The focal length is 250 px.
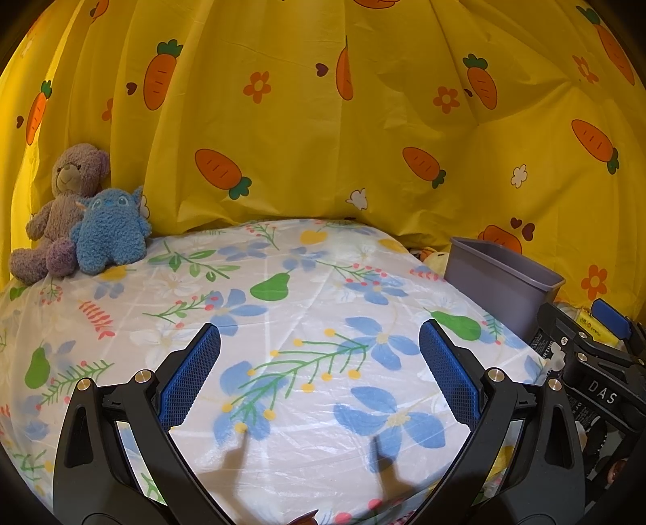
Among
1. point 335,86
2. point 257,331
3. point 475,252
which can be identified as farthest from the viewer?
point 335,86

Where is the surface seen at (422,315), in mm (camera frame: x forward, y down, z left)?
(339, 78, -148)

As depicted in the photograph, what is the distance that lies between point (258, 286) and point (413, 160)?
55.5 cm

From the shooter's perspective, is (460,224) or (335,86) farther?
(460,224)

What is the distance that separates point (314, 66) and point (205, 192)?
1.274 feet

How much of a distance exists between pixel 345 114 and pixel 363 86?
0.155 m

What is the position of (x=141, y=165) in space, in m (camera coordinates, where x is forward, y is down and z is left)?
(0.435, -0.228, 0.433)

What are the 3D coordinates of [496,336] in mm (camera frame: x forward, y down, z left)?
(290, 112, -260)

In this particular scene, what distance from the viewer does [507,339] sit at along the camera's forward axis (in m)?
0.281

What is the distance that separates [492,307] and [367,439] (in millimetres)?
307

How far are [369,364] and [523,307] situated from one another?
0.264 metres

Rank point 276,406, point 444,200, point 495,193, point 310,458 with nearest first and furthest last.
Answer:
1. point 310,458
2. point 276,406
3. point 495,193
4. point 444,200

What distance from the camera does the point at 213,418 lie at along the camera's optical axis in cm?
17.1

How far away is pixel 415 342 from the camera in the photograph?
0.941 feet

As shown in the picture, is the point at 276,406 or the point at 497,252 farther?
the point at 497,252

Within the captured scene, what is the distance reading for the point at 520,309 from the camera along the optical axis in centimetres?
28.8

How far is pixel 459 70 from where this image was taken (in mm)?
439

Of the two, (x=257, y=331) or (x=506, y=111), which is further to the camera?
(x=506, y=111)

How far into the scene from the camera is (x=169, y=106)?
341 millimetres

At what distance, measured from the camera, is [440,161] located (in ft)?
2.087

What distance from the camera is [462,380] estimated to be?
0.068 m

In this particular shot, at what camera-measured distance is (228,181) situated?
1.834 ft

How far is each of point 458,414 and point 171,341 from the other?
0.298m
